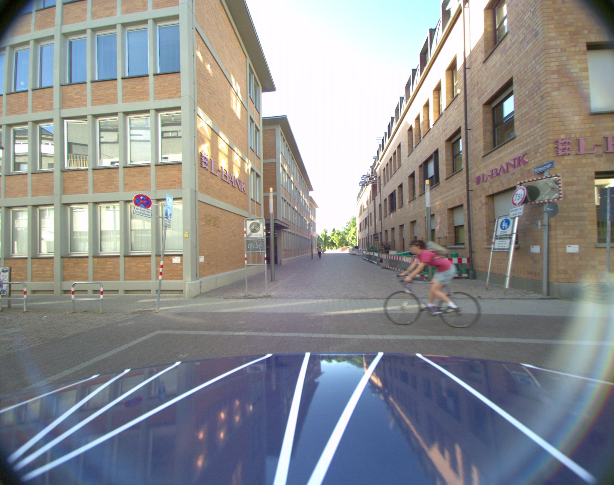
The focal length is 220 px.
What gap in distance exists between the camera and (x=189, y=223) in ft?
24.2

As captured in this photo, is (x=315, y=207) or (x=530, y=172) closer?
(x=530, y=172)

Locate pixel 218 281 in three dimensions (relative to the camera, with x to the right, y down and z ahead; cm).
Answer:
(-366, 149, 881)

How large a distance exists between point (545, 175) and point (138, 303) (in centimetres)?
1296

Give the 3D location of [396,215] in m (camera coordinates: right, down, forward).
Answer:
(8.82, -2.92, 21.52)

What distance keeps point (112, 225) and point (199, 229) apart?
3.10 m

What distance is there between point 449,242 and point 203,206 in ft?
40.2

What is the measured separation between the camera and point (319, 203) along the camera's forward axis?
2199 inches

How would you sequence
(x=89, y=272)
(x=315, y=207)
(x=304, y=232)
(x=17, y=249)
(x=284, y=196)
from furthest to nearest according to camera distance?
1. (x=315, y=207)
2. (x=304, y=232)
3. (x=284, y=196)
4. (x=17, y=249)
5. (x=89, y=272)

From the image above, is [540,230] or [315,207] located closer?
[540,230]

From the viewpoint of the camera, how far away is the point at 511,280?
6.46 metres

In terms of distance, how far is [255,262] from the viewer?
1377 centimetres

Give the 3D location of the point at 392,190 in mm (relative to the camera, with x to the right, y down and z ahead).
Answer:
(8935, -5800, 22826)

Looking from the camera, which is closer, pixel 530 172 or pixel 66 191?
pixel 530 172

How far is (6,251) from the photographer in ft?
27.4

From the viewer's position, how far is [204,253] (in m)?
8.35

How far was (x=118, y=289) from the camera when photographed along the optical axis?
7654 millimetres

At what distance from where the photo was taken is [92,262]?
7824 mm

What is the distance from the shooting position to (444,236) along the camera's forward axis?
12109mm

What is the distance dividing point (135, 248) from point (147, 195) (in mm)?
1963

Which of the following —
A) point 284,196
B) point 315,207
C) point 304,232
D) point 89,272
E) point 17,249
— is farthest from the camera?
point 315,207

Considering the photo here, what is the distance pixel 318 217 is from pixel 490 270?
173 feet

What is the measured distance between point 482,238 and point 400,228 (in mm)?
11761
